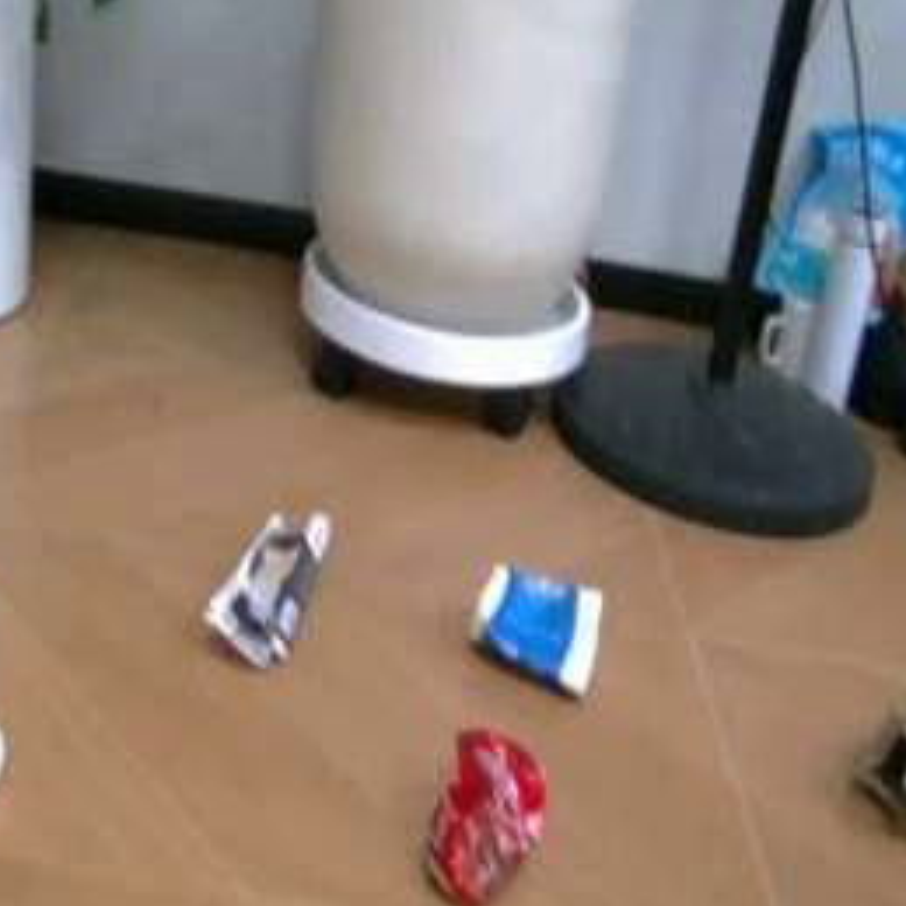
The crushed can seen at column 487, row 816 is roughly 3.2 inches across.
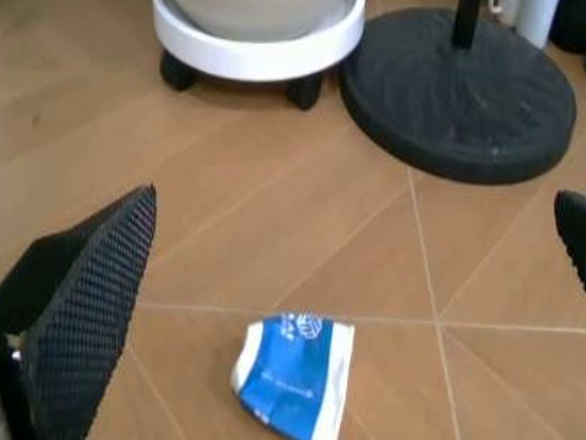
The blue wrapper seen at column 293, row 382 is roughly 4.4 inches across.
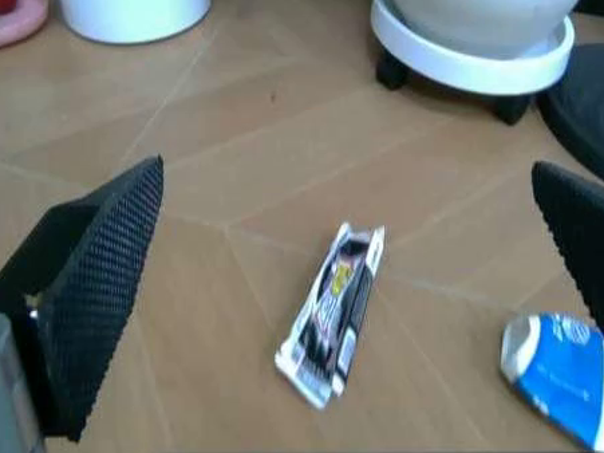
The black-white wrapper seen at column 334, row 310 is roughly 2.9 inches across.
